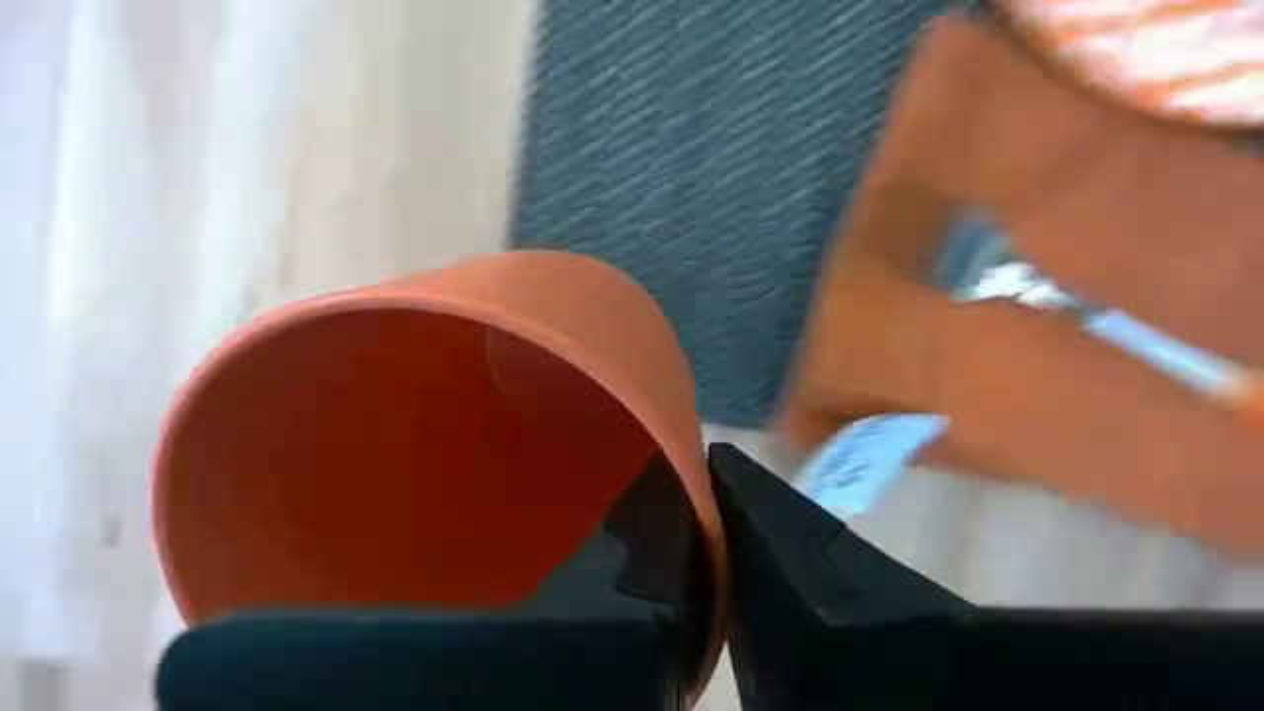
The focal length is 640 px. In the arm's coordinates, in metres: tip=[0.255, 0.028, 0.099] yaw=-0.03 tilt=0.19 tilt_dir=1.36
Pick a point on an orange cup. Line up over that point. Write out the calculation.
Orange cup: at (395, 455)
Spot straight below the gripper: (656, 363)
Offset right in the picture ~ -0.060 m
Offset up in the picture ~ -0.004 m
Picture right, in the arm's axes = (cos(yaw), sin(yaw)) = (cos(-0.03), sin(-0.03)) = (1.000, -0.030)
Picture up, in the arm's axes = (-sin(yaw), cos(yaw)) = (0.030, 1.000)
Move = offset right * picture right + offset up * picture up = -0.060 * (1.000, -0.030) + (-0.004) * (0.030, 1.000) = (-0.060, -0.002) m
New position = tip + move = (0.255, 0.028) + (-0.060, -0.002) = (0.195, 0.026) m
Distance to move = sqrt((-0.060)**2 + (-0.002)**2) = 0.060 m
Lined up before moving (within 0.02 m)? 0.060 >= 0.02, so no
